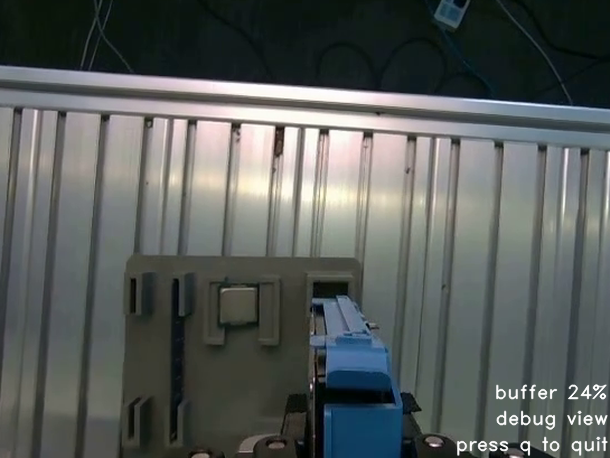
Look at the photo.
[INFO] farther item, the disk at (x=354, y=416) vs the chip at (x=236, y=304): The chip
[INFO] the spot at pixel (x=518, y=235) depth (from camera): 39.5 cm
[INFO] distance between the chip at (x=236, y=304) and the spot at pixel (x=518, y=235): 25.9 cm
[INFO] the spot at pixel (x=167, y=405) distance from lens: 36.9 cm
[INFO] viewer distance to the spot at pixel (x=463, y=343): 39.2 cm
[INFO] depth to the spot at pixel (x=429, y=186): 40.2 cm
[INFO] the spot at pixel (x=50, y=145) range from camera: 41.1 cm
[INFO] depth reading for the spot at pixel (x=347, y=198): 40.1 cm
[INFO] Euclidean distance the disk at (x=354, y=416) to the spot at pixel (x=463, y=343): 31.0 cm
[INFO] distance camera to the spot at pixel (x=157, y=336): 39.1 cm
